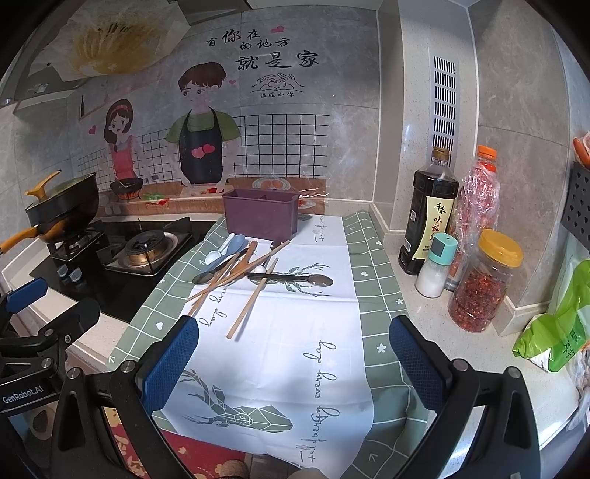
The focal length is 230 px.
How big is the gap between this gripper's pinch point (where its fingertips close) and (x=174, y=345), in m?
0.071

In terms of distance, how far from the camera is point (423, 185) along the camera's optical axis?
352 millimetres

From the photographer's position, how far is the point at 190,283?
0.410m

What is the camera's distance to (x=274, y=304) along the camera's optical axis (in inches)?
14.50

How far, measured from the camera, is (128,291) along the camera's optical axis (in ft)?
1.232

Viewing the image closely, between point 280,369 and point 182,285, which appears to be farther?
point 182,285

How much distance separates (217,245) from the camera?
540 millimetres

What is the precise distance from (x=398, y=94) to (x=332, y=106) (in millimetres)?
214

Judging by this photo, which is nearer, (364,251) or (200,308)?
(200,308)

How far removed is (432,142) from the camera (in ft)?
1.238

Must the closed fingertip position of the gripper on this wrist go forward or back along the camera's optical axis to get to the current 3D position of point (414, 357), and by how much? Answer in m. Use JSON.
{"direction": "back", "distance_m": 0.051}

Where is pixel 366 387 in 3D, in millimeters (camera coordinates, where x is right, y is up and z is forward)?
(87, -165, 227)

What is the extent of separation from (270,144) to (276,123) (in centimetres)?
6.6

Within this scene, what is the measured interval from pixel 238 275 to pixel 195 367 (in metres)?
0.205

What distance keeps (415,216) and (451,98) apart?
286 mm

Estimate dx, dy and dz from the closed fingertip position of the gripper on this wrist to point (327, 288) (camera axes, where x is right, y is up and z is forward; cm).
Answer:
(6.0, -3.4, 27.9)

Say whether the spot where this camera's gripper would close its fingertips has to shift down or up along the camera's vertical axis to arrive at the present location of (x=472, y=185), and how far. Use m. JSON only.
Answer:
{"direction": "up", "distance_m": 0.147}

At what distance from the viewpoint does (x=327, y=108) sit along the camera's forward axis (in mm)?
535

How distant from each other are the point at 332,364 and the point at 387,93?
0.601 m

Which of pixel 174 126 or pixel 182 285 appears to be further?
pixel 174 126

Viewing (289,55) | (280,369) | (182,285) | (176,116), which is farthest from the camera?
(176,116)

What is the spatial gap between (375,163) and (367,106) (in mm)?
172

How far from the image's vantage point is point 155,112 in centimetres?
55.8

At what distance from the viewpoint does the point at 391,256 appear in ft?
1.645

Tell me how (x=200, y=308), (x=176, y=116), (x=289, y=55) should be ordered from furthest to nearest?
(x=176, y=116), (x=289, y=55), (x=200, y=308)

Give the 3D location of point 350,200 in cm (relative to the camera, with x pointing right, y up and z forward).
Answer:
(17.0, 15.1, 66.4)

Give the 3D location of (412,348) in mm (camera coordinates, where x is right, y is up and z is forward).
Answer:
(51, -42, 82)
